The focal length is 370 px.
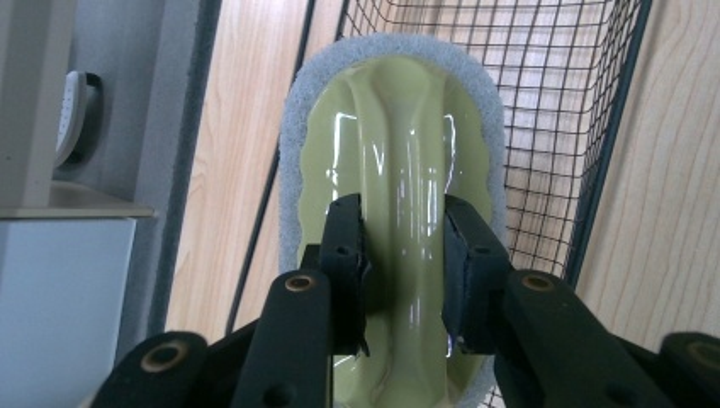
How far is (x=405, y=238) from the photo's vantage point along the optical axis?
91 mm

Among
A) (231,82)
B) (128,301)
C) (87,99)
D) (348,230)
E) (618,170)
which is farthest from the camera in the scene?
(87,99)

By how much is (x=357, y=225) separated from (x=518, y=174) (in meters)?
0.18

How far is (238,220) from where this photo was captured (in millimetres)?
358

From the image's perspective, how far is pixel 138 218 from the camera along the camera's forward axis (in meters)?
1.39

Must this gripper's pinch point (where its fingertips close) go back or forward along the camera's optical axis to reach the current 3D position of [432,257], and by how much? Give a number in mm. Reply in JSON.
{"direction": "back", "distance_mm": 23}

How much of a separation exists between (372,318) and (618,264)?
7.56 inches

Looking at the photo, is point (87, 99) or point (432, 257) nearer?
point (432, 257)

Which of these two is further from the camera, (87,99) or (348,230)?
(87,99)

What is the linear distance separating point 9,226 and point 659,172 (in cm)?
150.0

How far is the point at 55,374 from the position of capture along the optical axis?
1.29 meters

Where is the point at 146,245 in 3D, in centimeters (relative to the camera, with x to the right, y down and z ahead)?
(-81.7, 15.8, 140.3)

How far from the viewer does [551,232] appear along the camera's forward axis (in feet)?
0.76

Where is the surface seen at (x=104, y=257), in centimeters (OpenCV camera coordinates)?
(-93.1, 19.3, 133.0)

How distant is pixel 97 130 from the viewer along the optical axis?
1.66 metres

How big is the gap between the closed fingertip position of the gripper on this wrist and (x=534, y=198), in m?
0.16

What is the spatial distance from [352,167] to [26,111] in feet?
4.52

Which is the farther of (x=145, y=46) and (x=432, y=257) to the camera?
(x=145, y=46)

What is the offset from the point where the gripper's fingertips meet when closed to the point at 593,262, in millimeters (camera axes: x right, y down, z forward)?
(130, 28, 106)

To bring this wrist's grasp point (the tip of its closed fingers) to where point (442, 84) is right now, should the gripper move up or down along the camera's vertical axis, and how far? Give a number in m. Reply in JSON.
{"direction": "up", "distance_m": 0.039}

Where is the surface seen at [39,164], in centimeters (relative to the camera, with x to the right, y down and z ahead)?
(-97.6, -12.3, 111.3)

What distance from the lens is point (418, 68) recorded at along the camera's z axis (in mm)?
96

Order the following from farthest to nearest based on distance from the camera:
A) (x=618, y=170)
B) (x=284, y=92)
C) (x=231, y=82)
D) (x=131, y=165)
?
(x=131, y=165), (x=231, y=82), (x=284, y=92), (x=618, y=170)

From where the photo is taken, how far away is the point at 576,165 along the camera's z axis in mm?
223

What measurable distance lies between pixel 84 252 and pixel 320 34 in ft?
4.49

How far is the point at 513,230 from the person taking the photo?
0.24 metres

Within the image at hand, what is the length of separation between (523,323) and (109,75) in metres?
2.01
